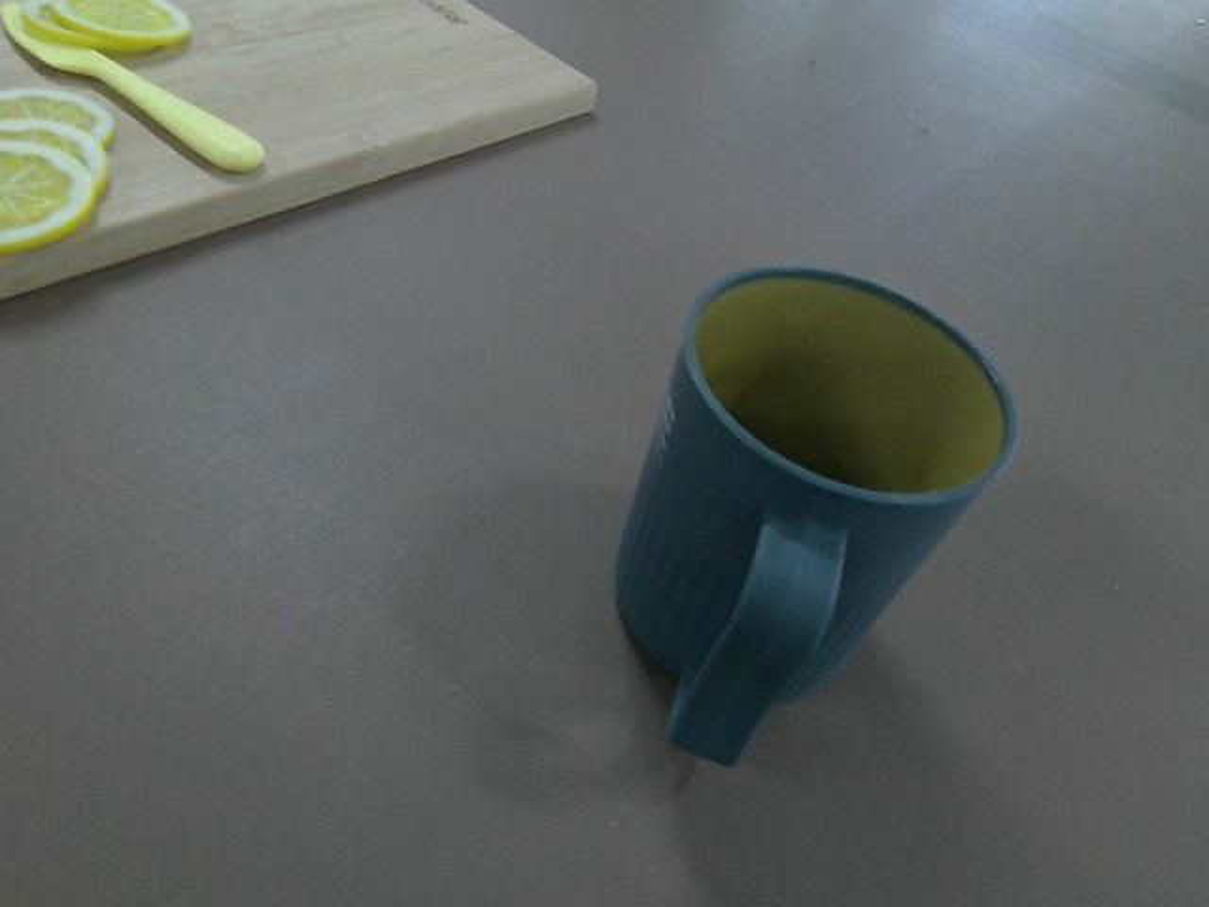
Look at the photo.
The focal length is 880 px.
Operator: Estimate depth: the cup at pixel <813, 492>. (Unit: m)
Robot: 0.180 meters.
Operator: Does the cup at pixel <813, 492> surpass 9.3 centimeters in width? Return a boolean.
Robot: False
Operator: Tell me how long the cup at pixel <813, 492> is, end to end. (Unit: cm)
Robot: 12.1 centimeters.
